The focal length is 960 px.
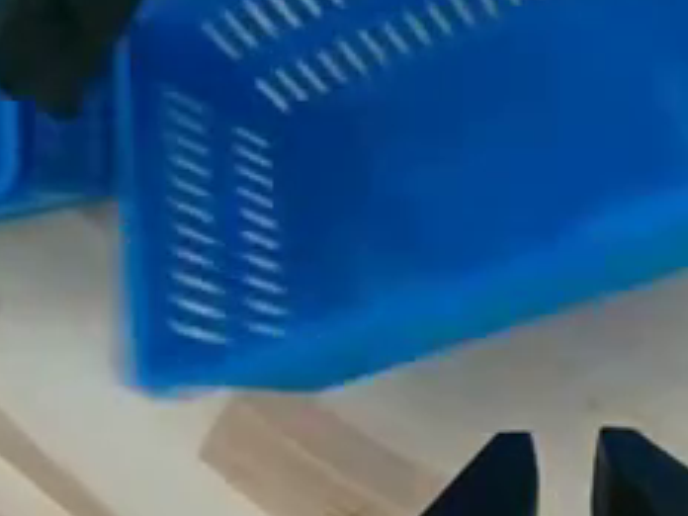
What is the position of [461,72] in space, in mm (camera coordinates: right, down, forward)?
(37, -57, 297)

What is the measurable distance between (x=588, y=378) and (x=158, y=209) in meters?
0.129

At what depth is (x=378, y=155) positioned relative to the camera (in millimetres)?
306

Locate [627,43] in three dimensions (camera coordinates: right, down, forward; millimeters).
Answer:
(82, -62, 275)

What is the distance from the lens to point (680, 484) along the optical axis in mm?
85

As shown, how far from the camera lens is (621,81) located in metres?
0.275

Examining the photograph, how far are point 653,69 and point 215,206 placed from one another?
0.432 ft

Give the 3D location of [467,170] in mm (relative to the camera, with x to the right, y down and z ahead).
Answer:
(38, -26, 293)

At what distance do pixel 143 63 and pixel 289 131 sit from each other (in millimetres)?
57

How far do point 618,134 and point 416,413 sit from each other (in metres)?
0.103

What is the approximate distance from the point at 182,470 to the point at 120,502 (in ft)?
0.089

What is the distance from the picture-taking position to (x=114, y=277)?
1.156ft

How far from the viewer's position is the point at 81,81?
0.621 ft

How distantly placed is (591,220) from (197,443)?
15.0 cm

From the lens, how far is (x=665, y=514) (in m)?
0.078

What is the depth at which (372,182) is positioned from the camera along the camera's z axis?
1.003 feet

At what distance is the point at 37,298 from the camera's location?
36.6 cm

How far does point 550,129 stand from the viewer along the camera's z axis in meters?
0.283
